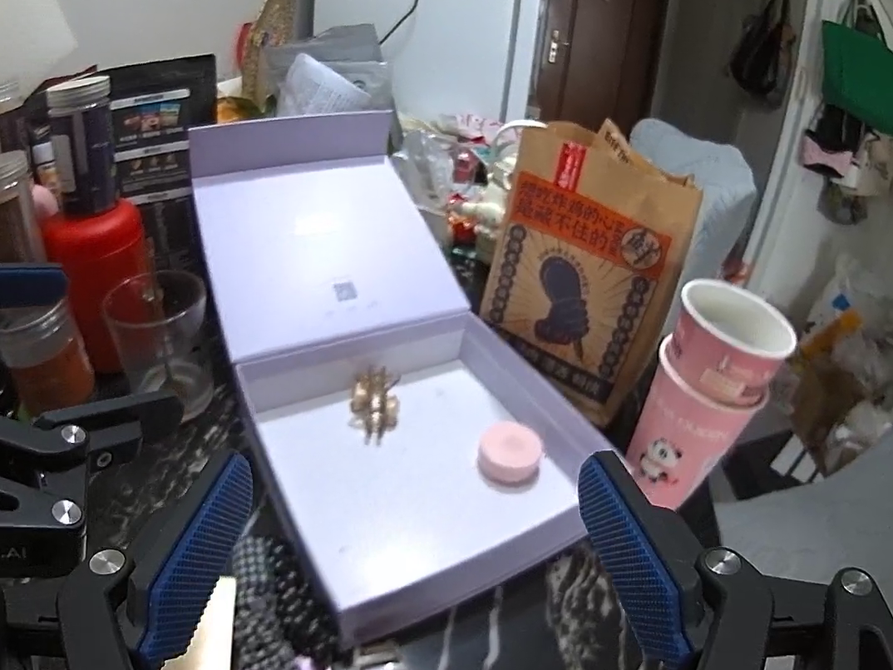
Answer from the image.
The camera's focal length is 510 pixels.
[request] In a 1x2 grid whose cells are indexed by decreasing x, which cell contains the checkered scrunchie located at (280, 613), column 0 or column 1?
[reply] Column 1
[request] If the checkered scrunchie located at (280, 613) were nudged toward the picture's centre line, which way would it travel, right or left?
[reply] Right
